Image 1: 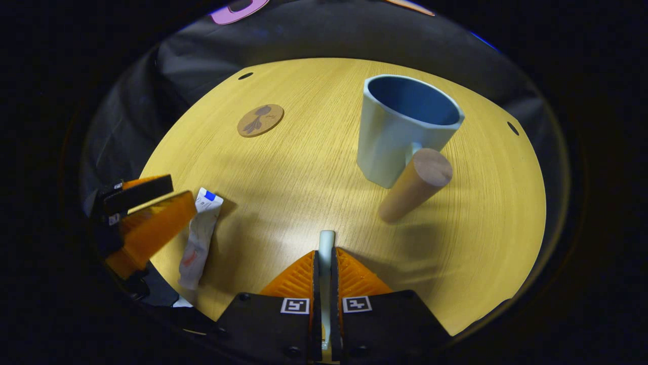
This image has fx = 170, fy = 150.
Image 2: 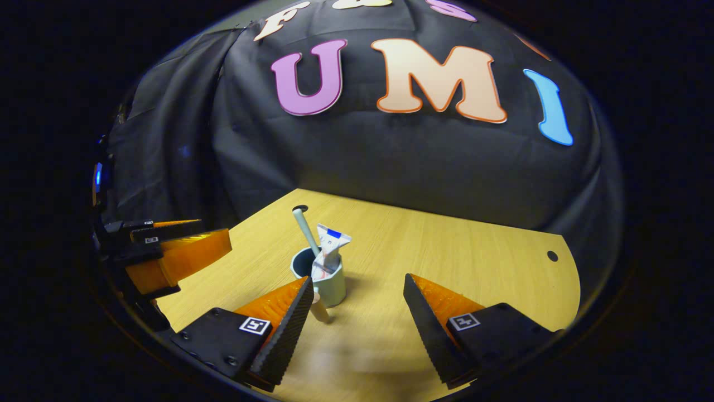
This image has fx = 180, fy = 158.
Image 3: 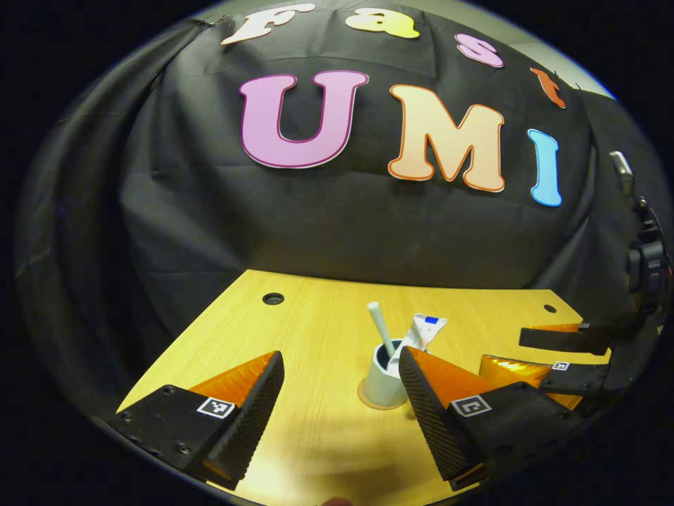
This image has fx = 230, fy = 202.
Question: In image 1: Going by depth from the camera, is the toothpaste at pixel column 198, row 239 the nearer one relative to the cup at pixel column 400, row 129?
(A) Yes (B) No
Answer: B

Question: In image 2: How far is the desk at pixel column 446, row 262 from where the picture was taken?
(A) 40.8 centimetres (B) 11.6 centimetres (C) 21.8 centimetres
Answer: A

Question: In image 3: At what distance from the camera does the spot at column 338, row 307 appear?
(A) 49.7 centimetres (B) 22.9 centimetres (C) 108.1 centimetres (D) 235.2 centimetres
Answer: A

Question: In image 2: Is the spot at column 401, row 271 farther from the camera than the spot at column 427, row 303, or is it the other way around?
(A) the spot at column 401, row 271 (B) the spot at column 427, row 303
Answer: A

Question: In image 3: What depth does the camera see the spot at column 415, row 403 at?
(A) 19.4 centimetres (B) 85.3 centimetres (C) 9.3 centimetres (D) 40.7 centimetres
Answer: C

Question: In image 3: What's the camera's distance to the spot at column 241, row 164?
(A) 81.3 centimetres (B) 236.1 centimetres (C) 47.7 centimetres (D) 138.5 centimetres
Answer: C

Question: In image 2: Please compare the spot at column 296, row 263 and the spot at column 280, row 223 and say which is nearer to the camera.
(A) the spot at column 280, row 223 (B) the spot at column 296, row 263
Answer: B

